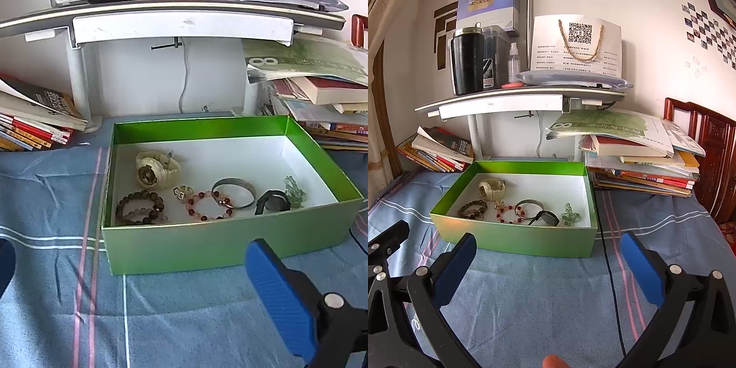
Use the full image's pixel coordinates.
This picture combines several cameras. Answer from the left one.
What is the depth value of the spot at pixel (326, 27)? Approximately 30.0 cm.
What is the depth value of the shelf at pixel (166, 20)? Approximately 25.2 cm.
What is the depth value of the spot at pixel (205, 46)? Approximately 54.4 cm.
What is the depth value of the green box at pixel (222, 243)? Approximately 26.2 cm.
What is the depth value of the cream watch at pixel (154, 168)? Approximately 36.1 cm.
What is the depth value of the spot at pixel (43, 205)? Approximately 34.8 cm.
